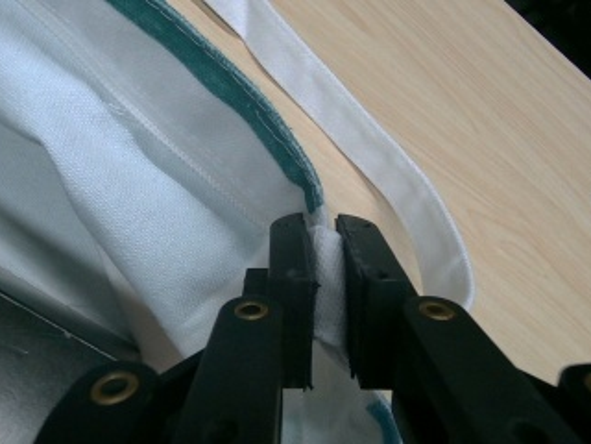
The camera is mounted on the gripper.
the point at (562, 137) depth (from camera): 277 millimeters
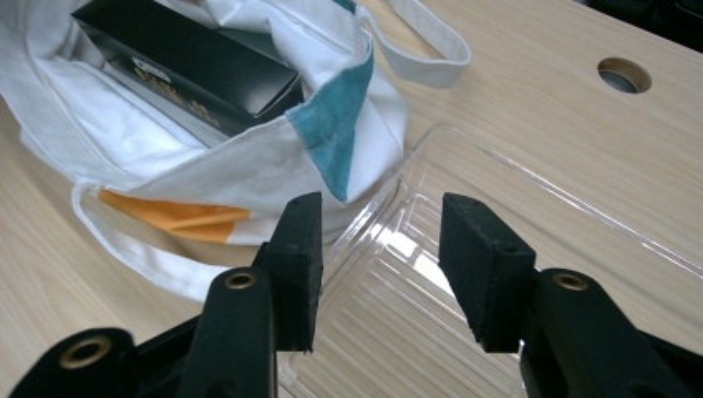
the black box near (191, 63) depth (from camera): 254 millimeters
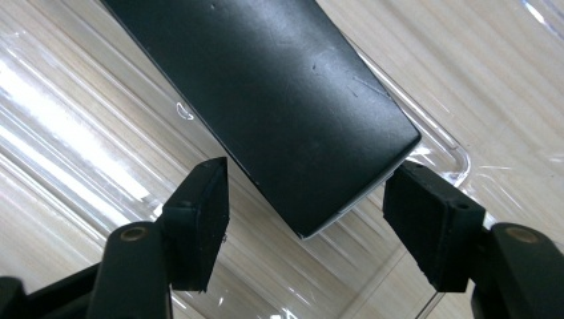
the black box near (266, 100) depth (from camera): 92 millimeters
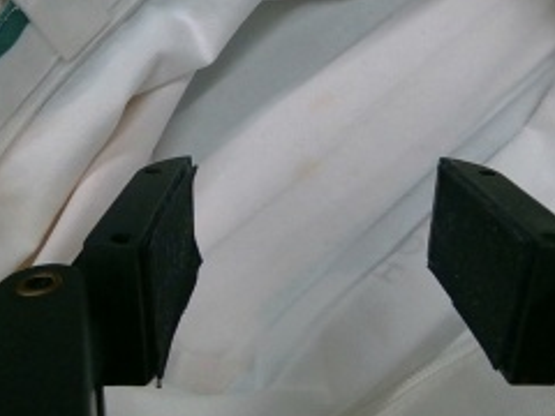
the white fabric near (348, 93) depth (from camera): 217 millimeters
